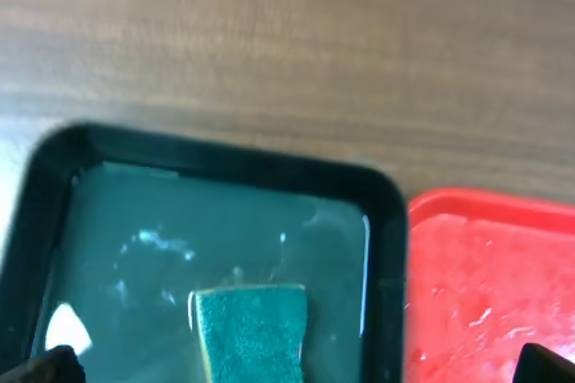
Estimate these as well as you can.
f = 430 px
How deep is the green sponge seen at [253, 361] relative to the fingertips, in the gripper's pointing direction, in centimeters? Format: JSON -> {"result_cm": 8.2}
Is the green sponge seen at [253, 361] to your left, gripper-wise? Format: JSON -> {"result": true}
